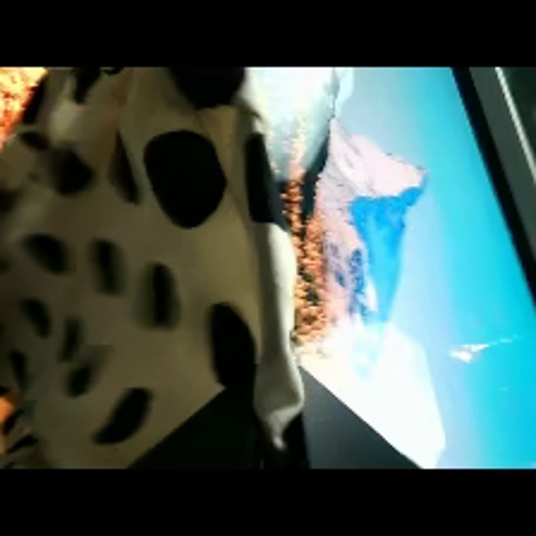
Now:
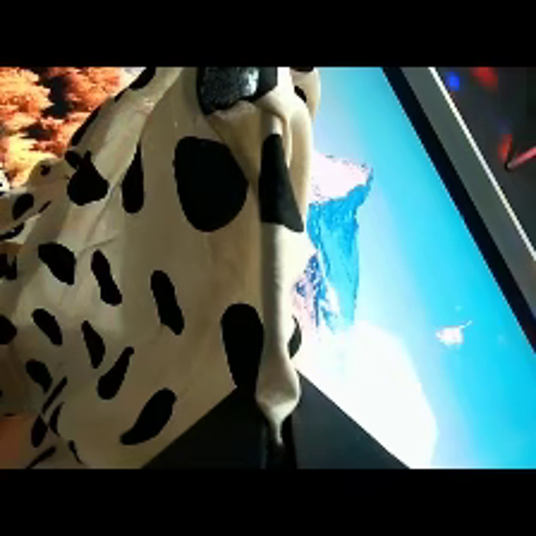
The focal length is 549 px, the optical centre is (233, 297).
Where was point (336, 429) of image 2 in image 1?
on the gripper
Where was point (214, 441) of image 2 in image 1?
on the gripper
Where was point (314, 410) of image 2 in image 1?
on the gripper
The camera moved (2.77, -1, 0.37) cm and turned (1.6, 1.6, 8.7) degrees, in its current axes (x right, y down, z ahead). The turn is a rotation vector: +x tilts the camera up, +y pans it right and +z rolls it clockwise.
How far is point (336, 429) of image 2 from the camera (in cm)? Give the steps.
In image 1: it moves with the camera, so can't triangulate
Depth ≈ 12.0 cm
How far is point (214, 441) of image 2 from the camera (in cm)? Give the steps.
In image 1: it moves with the camera, so can't triangulate
Depth ≈ 11.3 cm
